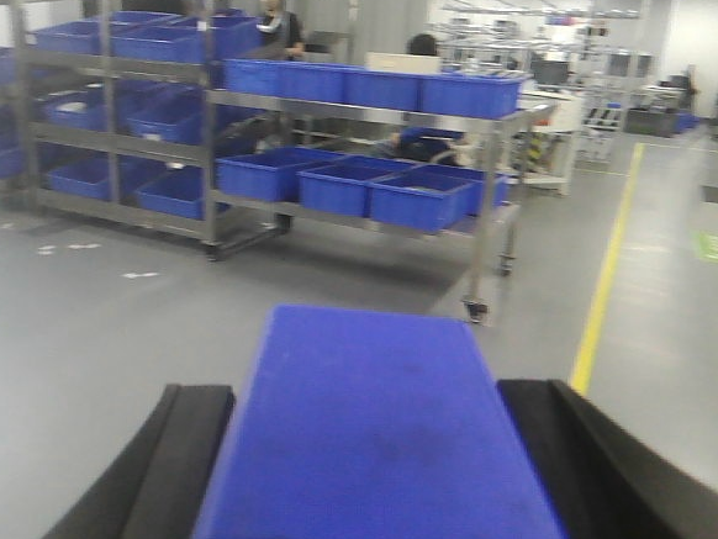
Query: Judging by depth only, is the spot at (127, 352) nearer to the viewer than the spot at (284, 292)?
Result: yes
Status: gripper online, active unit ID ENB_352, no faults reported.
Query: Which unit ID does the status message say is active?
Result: ENB_352
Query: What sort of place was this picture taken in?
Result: It looks like an industrial or warehouse-style indoor space with a smooth grey floor.
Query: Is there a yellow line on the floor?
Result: Yes, there is.
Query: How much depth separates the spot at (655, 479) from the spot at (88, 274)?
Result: My estimate is 2.79 metres.
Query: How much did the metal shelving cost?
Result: I can't tell that from the photo.
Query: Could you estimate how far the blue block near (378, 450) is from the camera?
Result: It's 0.09 metres away.
